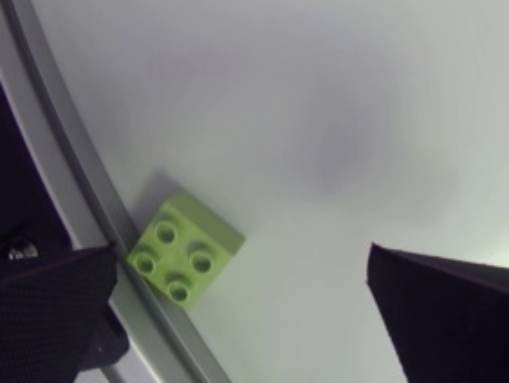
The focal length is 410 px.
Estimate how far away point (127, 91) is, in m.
0.162
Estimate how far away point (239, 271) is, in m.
0.160
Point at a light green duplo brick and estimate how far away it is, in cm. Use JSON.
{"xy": [188, 244], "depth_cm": 14.2}
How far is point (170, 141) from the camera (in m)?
0.160
